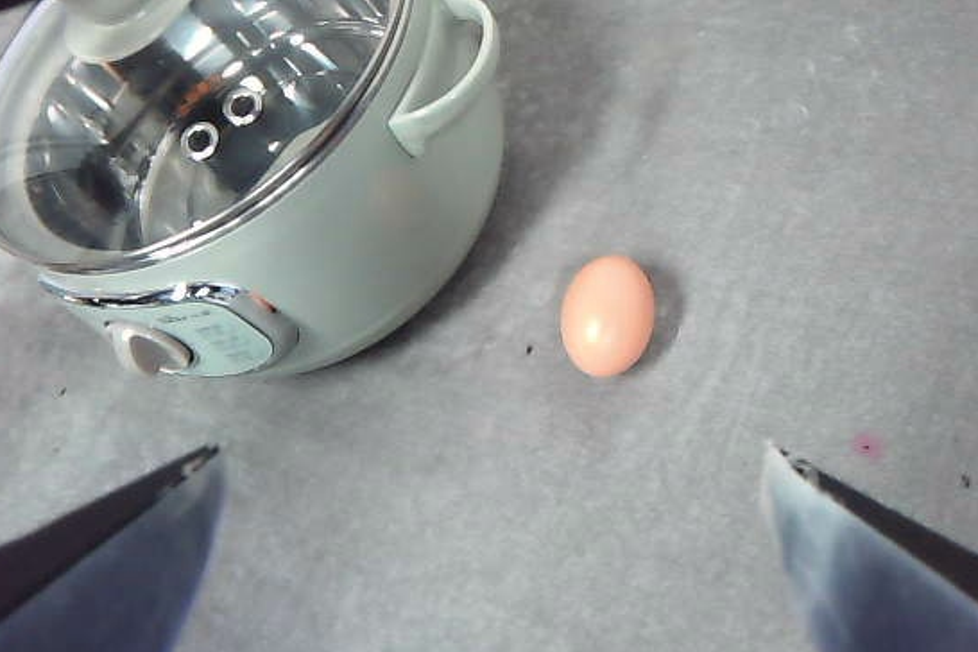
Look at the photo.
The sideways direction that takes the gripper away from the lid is right.
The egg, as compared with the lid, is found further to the right in the image.
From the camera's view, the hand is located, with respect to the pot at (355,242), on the right.
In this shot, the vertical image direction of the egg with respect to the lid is down.
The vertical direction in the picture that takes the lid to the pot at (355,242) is down.
